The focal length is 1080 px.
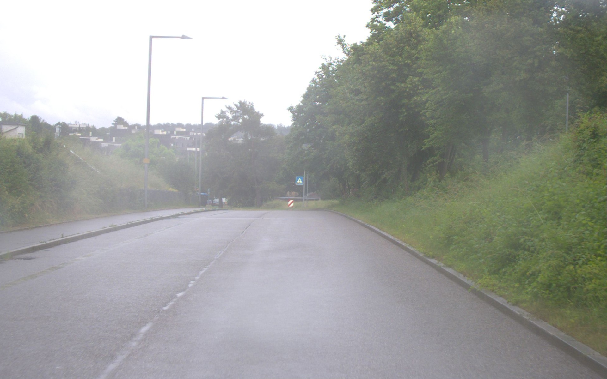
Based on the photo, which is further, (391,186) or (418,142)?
(391,186)

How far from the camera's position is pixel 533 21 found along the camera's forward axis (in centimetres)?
3109

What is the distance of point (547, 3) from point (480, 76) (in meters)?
4.93

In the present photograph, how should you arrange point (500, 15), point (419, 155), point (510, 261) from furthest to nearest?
1. point (419, 155)
2. point (500, 15)
3. point (510, 261)

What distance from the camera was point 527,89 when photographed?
32512 millimetres

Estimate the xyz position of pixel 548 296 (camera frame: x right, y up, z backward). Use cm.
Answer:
(272, -121, -1192)

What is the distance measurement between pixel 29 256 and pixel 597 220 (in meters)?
11.4

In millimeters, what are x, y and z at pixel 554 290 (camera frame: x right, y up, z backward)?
(2655, -1091, -11372)

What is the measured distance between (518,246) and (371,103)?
1308 inches

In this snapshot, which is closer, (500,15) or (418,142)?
(500,15)

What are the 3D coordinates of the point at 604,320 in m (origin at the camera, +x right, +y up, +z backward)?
(2.80, -1.24, -10.03)

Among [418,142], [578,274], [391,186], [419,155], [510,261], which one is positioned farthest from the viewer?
[391,186]

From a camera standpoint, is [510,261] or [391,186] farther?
[391,186]

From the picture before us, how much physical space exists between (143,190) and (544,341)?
131 feet

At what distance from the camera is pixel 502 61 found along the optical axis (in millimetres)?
33230

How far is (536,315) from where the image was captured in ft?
36.6

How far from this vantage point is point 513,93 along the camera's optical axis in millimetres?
34539

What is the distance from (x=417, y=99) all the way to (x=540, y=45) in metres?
14.9

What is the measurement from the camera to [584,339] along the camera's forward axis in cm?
942

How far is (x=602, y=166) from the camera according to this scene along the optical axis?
1698 cm

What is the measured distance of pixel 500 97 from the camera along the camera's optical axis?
36.6 m

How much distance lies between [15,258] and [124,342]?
10641 millimetres

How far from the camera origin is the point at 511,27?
30646 mm
